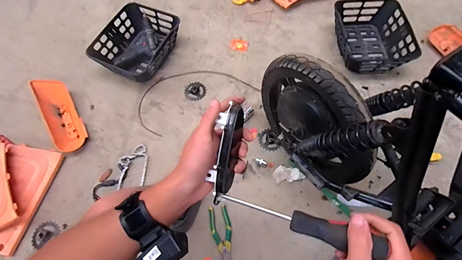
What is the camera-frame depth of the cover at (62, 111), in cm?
95.4
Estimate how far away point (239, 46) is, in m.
1.092
